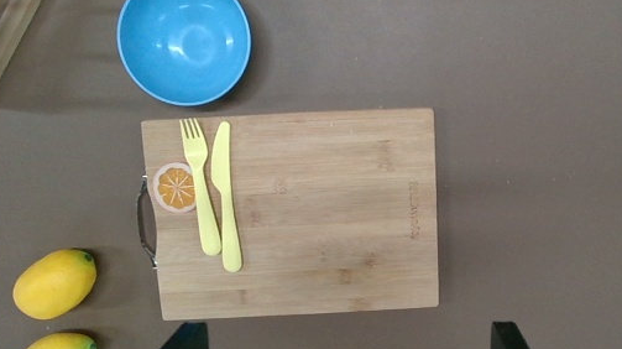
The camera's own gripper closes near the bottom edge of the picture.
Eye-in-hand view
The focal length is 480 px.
To reach the orange @ 174,194, the hand has to go left.
Measured along the approach axis, the fingertips are short of the orange @ 174,194 by 37.5 centimeters.
